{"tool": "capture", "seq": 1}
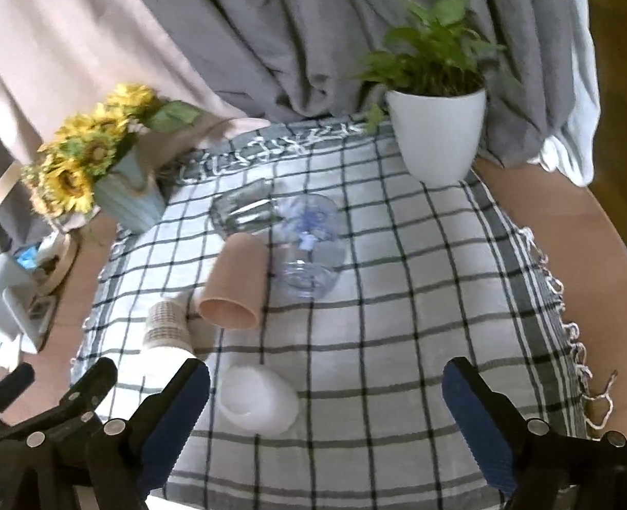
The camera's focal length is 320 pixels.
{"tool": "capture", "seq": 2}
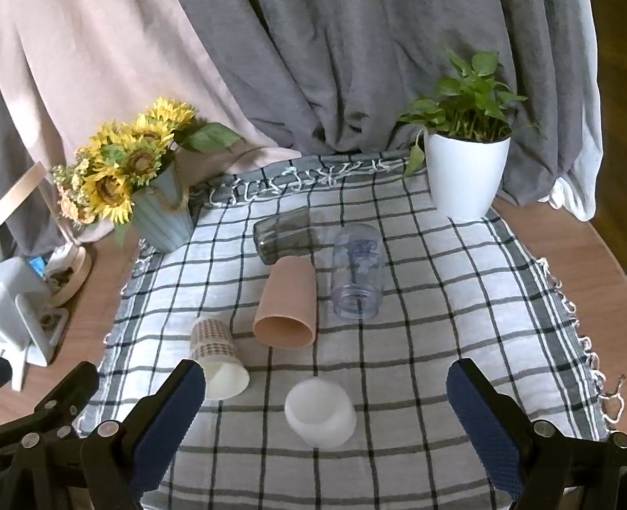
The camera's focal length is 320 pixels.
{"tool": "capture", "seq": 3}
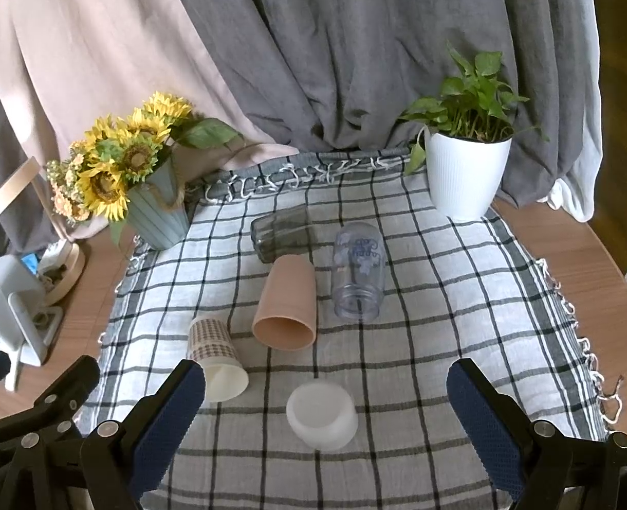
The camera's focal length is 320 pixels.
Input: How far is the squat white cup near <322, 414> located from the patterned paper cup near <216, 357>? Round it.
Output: ~13 cm.
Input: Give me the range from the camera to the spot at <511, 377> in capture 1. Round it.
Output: ~26 cm.
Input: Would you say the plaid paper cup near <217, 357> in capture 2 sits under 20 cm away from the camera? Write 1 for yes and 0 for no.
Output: 0
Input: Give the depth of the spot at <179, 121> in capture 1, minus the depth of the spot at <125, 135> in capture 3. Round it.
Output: 10 cm.
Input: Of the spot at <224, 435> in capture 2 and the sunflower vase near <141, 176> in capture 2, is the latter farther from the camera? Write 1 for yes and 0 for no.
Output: 1
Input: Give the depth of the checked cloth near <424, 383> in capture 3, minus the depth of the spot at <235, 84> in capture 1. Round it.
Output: -24 cm.
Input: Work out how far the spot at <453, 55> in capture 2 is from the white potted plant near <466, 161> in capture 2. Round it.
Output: ~17 cm.
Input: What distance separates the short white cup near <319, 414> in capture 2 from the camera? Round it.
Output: ~26 cm.
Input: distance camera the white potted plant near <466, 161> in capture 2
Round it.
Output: ~40 cm.
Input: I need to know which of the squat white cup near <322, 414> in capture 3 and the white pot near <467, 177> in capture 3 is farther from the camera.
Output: The white pot.
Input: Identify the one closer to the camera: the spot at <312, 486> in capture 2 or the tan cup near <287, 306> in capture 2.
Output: The spot at <312, 486> in capture 2.
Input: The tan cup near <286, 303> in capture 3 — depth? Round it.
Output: ~35 cm.
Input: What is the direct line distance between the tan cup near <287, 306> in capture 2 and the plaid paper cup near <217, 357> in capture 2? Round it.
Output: ~10 cm.
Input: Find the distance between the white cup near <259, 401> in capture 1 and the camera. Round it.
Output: ~25 cm.
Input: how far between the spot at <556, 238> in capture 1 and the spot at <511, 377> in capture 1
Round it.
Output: ~22 cm.
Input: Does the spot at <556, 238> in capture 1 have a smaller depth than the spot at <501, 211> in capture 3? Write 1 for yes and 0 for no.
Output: 1
